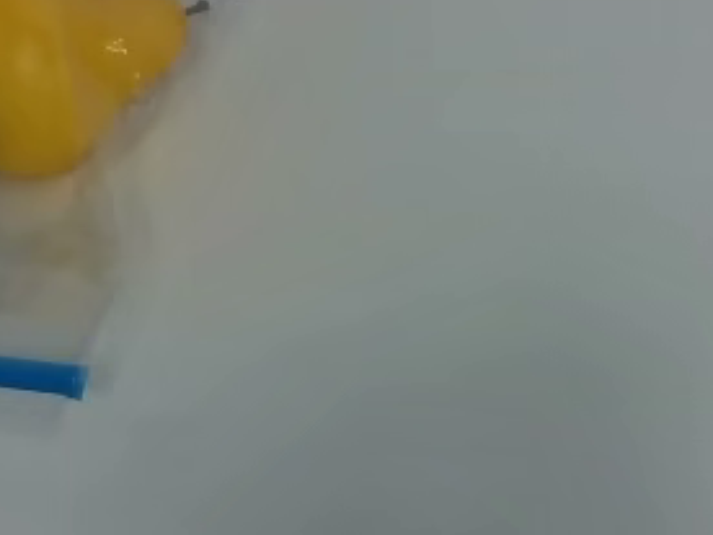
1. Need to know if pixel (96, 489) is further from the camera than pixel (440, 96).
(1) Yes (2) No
(2) No
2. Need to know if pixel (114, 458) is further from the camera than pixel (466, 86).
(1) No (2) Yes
(1) No
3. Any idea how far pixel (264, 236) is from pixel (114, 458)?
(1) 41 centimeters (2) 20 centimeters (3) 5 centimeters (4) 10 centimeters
(4) 10 centimeters
